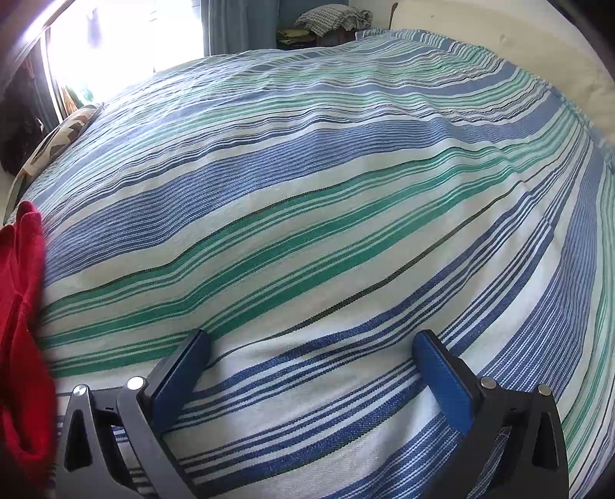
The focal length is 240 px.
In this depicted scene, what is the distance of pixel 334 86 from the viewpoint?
0.985 feet

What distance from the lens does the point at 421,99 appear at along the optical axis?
290 mm

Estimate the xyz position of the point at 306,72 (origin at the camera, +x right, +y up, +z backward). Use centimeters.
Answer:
(-0.7, 40.8, -38.7)

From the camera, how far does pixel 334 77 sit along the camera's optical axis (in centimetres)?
36.1

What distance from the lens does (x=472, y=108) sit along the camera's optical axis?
0.306m

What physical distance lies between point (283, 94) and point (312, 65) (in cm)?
35.3

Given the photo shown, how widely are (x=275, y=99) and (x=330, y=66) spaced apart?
1.254 feet

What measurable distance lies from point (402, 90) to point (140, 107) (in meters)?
0.525

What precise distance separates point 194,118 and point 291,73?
0.310 meters

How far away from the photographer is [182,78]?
0.477m

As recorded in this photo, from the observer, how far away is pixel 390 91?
0.310 metres

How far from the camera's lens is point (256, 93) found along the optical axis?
0.260 metres

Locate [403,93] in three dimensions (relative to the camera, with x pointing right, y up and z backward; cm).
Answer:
(16.2, 29.4, -30.9)

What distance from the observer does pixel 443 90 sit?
37.1 centimetres

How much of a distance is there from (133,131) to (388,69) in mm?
636

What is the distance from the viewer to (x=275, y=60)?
0.496 metres

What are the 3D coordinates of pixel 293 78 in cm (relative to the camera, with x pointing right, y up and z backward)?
(-3.2, 35.1, -34.8)
